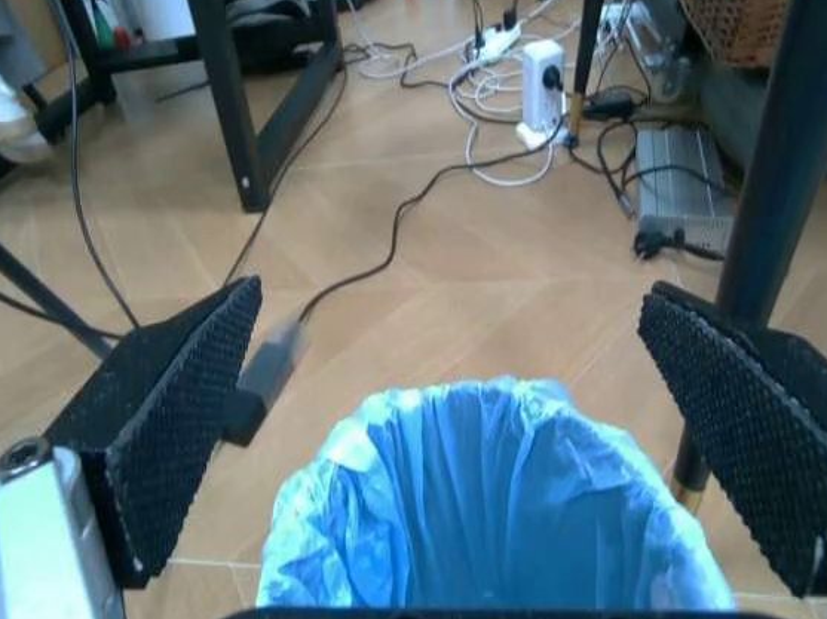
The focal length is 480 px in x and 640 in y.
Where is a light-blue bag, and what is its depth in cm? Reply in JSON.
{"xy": [472, 495], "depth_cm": 35.6}
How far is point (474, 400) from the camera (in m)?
0.324
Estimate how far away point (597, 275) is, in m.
0.768
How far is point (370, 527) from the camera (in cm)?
33.2
